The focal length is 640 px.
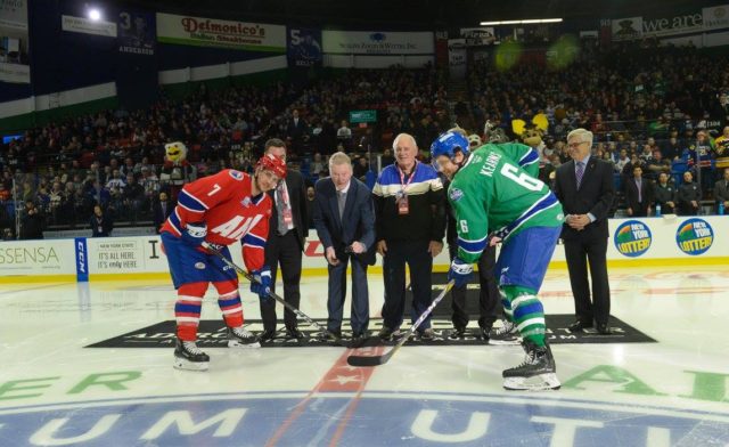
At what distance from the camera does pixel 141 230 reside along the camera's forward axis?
37.7 feet

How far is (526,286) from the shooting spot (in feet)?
11.7

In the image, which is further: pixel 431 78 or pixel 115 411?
pixel 431 78

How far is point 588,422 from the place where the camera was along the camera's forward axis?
3.00 m

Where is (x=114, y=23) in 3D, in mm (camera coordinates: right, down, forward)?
(-8478, -6779, 21578)

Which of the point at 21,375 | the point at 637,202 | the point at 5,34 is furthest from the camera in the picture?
the point at 5,34

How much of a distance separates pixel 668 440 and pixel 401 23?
25135mm

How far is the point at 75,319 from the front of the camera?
22.8 feet

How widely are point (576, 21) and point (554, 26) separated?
3.17 feet

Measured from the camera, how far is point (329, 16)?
25.5 m

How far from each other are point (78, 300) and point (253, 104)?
14.2 m

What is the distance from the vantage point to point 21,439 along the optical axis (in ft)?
9.96

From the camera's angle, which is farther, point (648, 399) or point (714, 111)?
point (714, 111)

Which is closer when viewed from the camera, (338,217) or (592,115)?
(338,217)

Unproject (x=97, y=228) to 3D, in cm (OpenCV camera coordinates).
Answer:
(-485, 9, 1156)

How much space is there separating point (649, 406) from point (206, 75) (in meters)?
23.0

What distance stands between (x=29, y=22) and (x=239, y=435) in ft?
71.7

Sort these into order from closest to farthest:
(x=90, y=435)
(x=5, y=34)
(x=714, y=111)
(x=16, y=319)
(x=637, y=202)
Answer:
1. (x=90, y=435)
2. (x=16, y=319)
3. (x=637, y=202)
4. (x=714, y=111)
5. (x=5, y=34)

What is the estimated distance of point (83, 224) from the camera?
11.7m

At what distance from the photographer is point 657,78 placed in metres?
20.8

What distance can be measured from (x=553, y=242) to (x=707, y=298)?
4.06 meters

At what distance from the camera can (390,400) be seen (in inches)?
137

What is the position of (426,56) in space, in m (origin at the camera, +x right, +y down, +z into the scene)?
(2.53, -6.81, 25.98)
